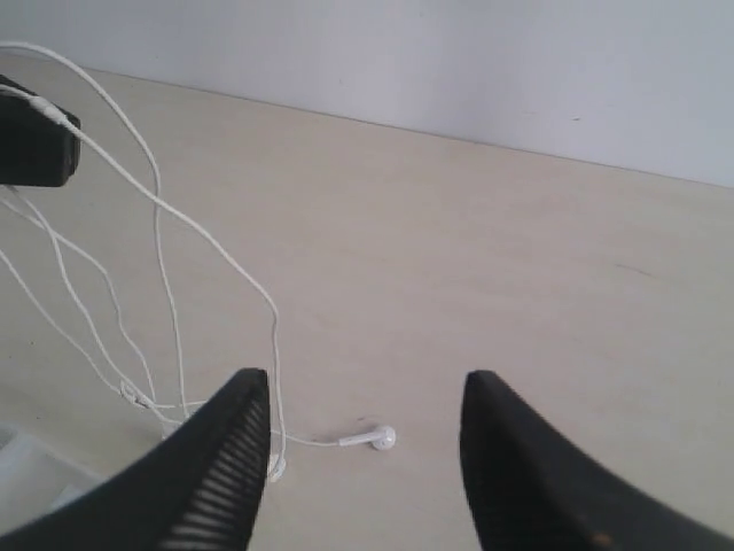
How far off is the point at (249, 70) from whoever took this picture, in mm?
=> Its depth is about 654 mm.
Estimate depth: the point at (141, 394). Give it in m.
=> 0.390 m or so.
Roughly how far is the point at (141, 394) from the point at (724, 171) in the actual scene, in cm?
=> ~51.7 cm
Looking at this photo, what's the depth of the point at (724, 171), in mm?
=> The camera is 510 mm from the point at (724, 171).
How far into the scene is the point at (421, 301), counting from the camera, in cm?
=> 44.0 cm or so.
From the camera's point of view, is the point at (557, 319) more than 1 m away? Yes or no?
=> no
